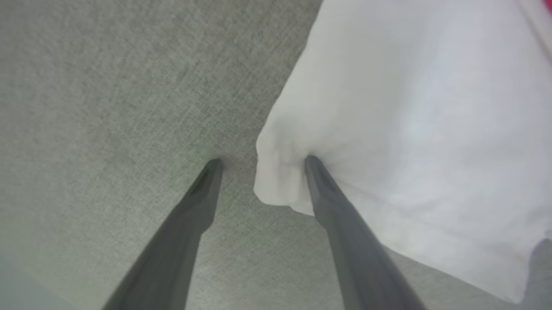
Am I right that the spot at (382,56) is closer to the camera than the spot at (91,184), or not? True or false? true
Am I right that the spot at (201,201) is closer to the camera than the spot at (253,263), or not? True or false? true
Am I right that the spot at (60,272) is closer to the camera than the spot at (302,228), or not? True or false? false
Range to the spot at (104,203)? Reply in plain English. Along the camera's viewing axis, the spot at (104,203) is 12.9 cm out.
how far away is the spot at (60,272) from the spot at (104,203)
Reply in plain English. The 3D distance between the spot at (104,203) and the spot at (60,272) comes to 12.0 cm.
What distance separates the spot at (382,56) from the spot at (302,228)? Reply in plain English. Going straight from the spot at (382,56) to the spot at (302,228) covers 9.3 cm.
